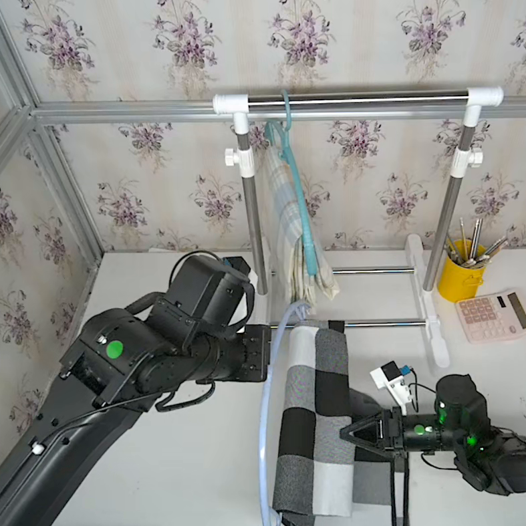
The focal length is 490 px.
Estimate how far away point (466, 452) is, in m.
0.701
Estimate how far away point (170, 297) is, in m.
0.458
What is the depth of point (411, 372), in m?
0.798
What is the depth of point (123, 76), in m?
0.940
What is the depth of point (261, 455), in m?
0.632
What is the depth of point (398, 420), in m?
0.729
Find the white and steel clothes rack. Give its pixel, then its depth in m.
(238, 107), 0.739 m
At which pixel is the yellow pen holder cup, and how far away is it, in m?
(462, 272), 1.055 m
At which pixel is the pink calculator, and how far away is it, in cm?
(503, 315), 108.0 cm
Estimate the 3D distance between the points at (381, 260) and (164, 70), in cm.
63.2
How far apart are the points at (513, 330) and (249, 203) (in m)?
0.622
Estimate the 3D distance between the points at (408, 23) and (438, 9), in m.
0.054
